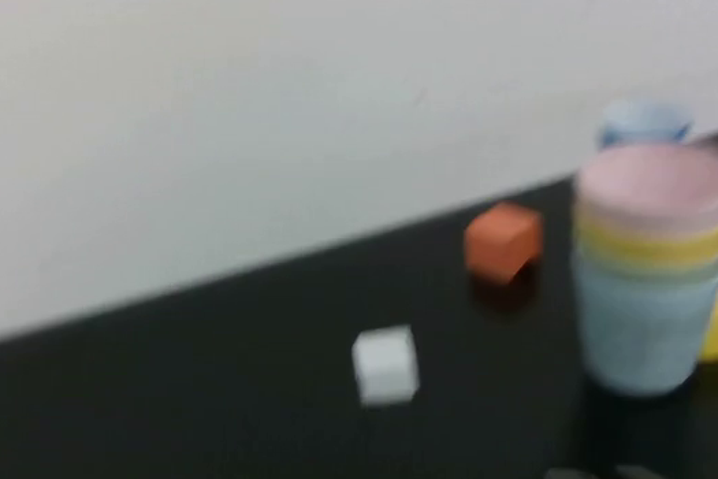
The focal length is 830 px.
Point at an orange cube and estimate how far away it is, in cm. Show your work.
Location: (503, 240)
Edge pixels: (464, 242), (542, 242)
Size in pixels = 542 - 464 = 78 px
Actual size ≈ 5.8 cm
Distance = focal length × actual size / size in pixels = 830 × 5.8 / 78 = 61.7 cm
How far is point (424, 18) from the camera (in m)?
0.623
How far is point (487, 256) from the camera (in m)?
0.624
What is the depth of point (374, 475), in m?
0.475
